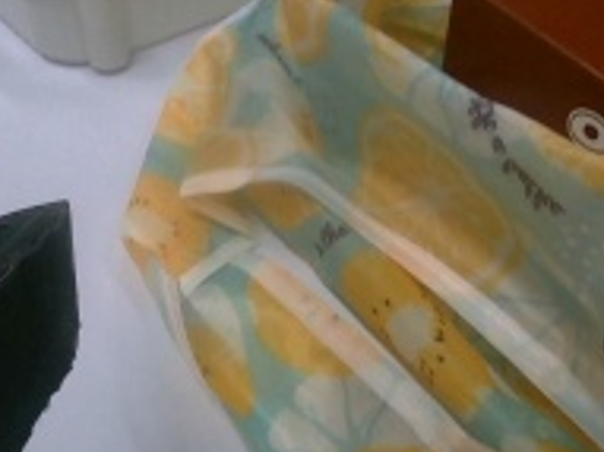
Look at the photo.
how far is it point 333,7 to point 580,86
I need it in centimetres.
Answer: Around 7.5 centimetres
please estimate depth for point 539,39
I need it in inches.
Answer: Around 7.6 inches
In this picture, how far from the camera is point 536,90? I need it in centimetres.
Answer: Around 20.0 centimetres
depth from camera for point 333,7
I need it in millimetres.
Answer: Around 151 millimetres
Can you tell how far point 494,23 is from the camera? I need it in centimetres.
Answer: Around 20.6 centimetres
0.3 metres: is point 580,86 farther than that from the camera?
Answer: No
